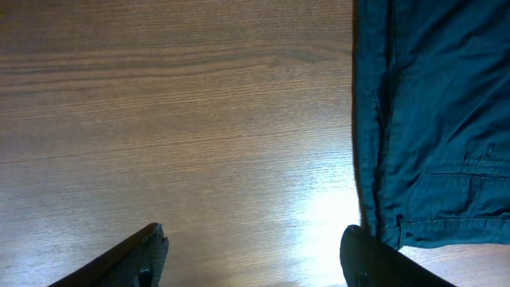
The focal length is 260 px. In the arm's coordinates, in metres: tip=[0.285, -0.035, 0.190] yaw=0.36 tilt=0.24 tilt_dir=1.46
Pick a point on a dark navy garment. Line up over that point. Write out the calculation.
Dark navy garment: pixel (433, 108)
Going straight down, the gripper lands at: (234, 136)
Gap right in the picture ≈ 0.222 m
Gap up in the picture ≈ 0.032 m
Picture right, in the arm's axes = (cos(yaw), sin(yaw)) = (cos(0.36), sin(0.36)) = (0.936, 0.352)
Picture up, in the arm's axes = (-sin(yaw), cos(yaw)) = (-0.352, 0.936)
Move = gap right × picture right + gap up × picture up = 0.222 × (0.936, 0.352) + 0.032 × (-0.352, 0.936) = (0.197, 0.108) m
Target = tip + move = (0.285, -0.035) + (0.197, 0.108) = (0.482, 0.073) m
Distance to move = √(0.197² + 0.108²) = 0.225 m
Lined up already (within 0.02 m)? 0.225 ≥ 0.02, so no
